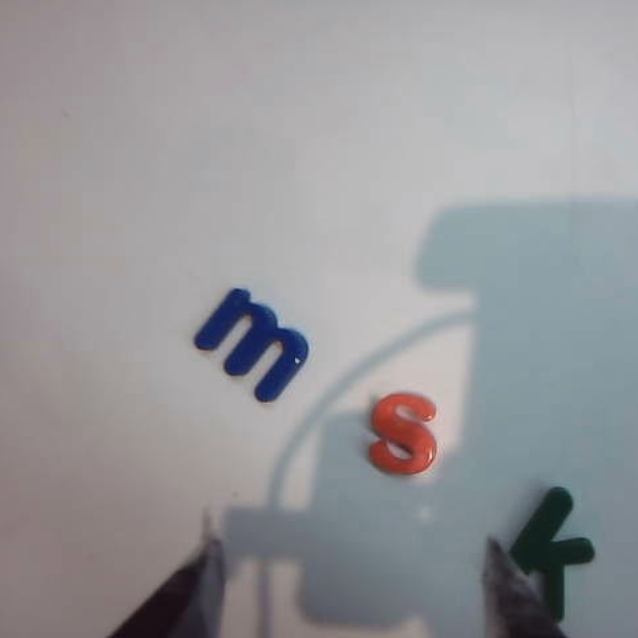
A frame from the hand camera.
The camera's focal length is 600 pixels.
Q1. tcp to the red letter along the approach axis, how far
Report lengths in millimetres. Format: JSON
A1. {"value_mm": 72}

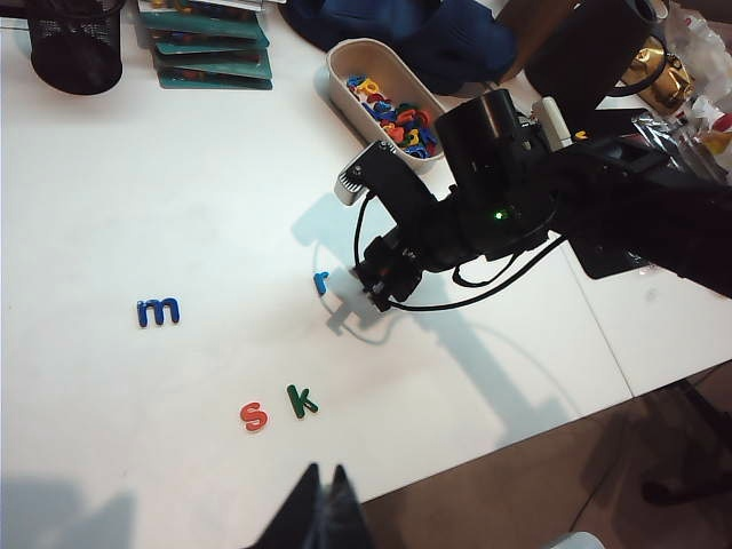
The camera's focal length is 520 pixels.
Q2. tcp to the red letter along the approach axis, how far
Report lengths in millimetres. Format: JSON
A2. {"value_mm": 279}

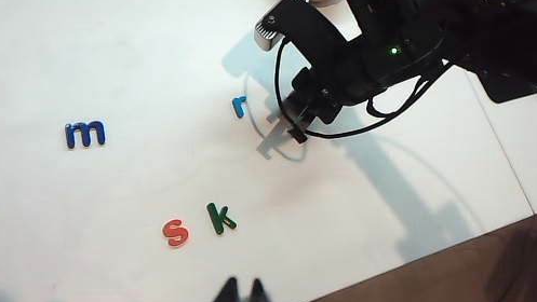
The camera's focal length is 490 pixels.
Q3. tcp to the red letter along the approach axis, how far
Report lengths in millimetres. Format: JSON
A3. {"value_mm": 279}

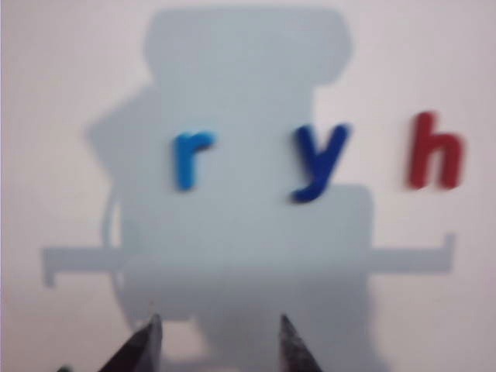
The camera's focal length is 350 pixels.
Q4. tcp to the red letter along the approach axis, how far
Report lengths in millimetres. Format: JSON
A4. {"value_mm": 78}

